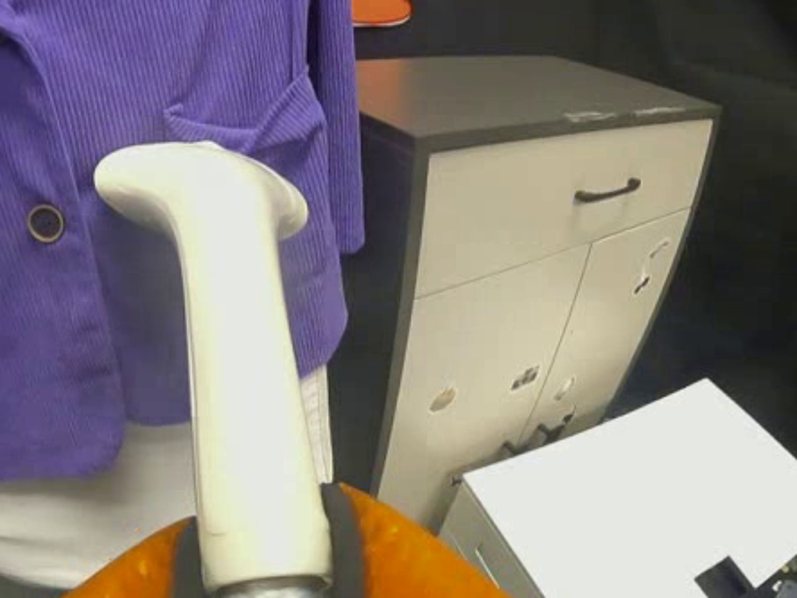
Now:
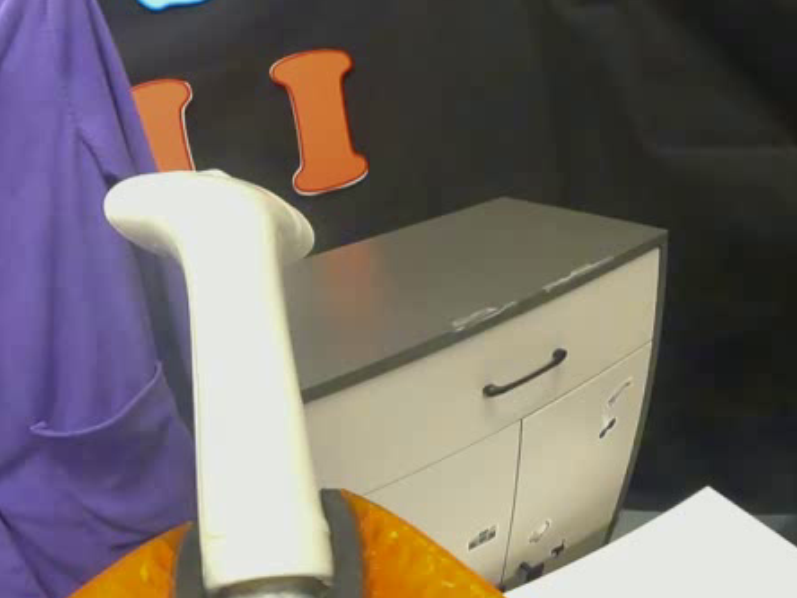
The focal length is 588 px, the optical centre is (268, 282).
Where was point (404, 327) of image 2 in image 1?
[523, 112]
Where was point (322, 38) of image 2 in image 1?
out of view
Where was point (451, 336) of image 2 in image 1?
[564, 126]
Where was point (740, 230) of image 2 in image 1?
[749, 153]
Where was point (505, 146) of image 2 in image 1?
[539, 29]
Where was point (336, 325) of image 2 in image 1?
[451, 102]
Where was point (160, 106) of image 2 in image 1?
out of view
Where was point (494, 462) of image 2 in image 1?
[561, 283]
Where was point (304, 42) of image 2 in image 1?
out of view
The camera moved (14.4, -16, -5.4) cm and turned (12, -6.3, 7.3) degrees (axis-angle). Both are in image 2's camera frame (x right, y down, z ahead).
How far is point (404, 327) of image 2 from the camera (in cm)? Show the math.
Same point in image 1: (523, 112)
Lens distortion: too large to triangulate
Depth ≈ 54.7 cm
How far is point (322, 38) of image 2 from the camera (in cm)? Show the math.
Same point in image 1: out of view, so can't triangulate
Depth ≈ 112.2 cm
